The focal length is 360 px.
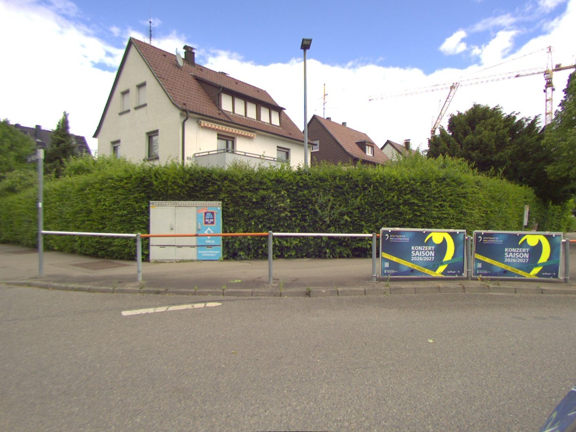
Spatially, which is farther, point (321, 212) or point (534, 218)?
point (534, 218)

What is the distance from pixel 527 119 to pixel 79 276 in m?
22.7

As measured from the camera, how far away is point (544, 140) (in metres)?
17.0

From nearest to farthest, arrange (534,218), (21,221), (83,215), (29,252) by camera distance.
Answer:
1. (83,215)
2. (29,252)
3. (21,221)
4. (534,218)

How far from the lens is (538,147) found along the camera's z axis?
61.6 ft

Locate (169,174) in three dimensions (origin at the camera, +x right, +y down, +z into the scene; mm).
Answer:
(-3364, -1144, 10227)

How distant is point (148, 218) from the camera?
1020cm

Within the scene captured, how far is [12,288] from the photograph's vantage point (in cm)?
684

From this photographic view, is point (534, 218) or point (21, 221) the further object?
point (534, 218)

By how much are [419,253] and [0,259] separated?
11993mm

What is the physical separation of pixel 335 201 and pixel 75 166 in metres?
10.6

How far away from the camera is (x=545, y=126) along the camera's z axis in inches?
797

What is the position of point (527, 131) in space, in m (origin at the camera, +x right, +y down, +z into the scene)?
(13.47, -4.58, 19.73)

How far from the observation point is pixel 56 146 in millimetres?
28019

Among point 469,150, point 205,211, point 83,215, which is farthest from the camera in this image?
point 469,150

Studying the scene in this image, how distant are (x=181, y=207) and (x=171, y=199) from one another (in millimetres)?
426

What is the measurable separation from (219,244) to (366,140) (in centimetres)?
2668

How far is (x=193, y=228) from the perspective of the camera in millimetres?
10126

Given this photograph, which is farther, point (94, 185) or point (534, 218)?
point (534, 218)

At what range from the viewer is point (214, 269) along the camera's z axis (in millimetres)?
8394

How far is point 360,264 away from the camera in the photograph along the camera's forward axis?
906cm

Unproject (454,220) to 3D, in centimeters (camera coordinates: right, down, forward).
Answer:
(500, 14, 1064)

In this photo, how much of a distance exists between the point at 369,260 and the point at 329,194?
208cm
